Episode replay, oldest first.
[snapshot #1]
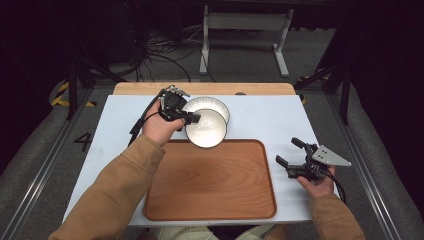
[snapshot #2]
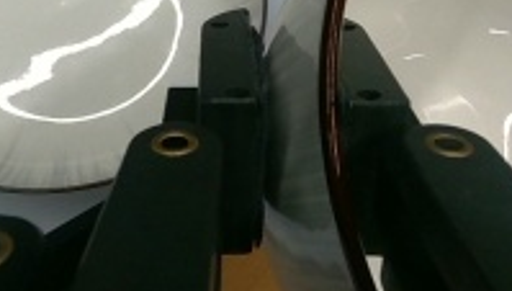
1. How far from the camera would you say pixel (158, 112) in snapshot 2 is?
About 23.8 centimeters.
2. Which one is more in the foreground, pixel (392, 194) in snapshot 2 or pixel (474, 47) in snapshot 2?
Pixel (392, 194) in snapshot 2.
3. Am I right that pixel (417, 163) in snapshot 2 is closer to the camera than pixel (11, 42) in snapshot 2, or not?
Yes.
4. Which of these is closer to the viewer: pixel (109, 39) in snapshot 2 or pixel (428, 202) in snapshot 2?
Pixel (428, 202) in snapshot 2.
